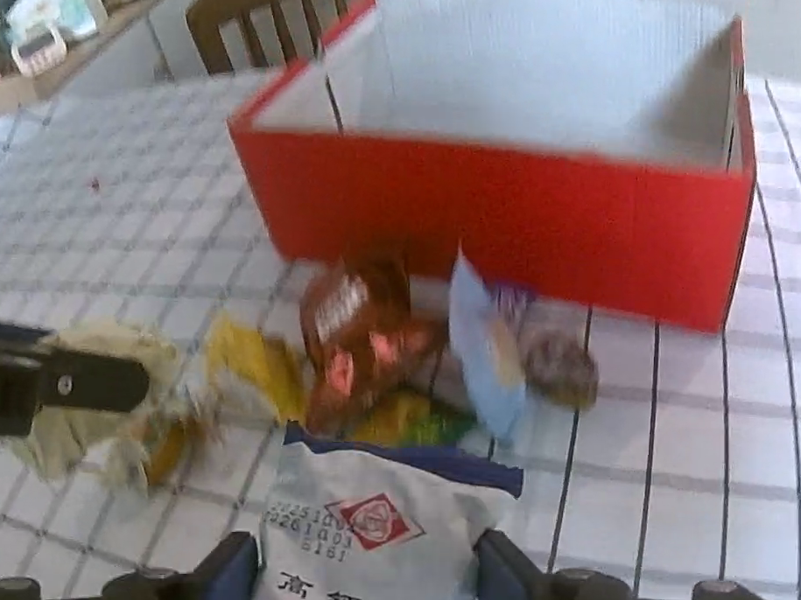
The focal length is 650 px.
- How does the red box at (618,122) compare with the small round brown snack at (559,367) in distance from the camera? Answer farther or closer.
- Farther.
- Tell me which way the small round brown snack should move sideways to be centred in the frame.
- Left.
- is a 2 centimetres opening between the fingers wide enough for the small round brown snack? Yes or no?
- No.
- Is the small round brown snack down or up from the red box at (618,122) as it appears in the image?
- Down.
